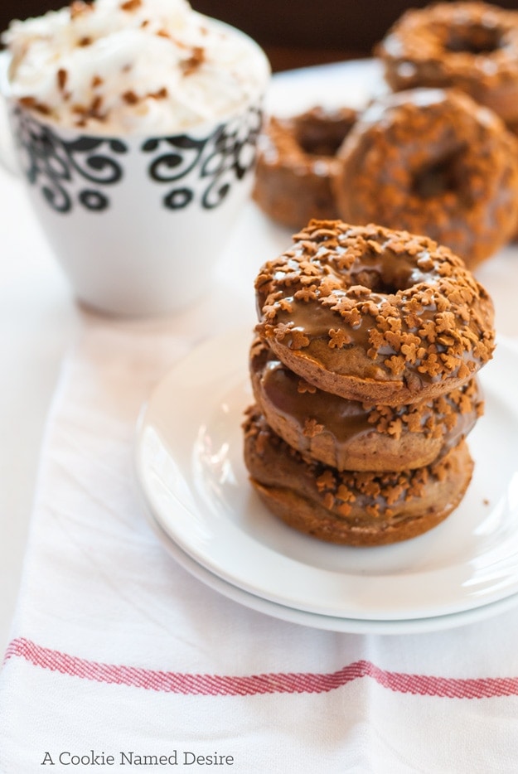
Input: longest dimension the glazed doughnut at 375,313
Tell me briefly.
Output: Probably 0.079 m.
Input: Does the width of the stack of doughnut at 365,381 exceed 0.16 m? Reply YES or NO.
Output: NO
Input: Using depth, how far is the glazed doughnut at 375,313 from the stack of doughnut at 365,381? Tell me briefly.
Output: That's roughly 0.023 m.
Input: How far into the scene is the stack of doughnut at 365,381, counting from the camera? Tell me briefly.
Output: Its depth is about 0.397 m.
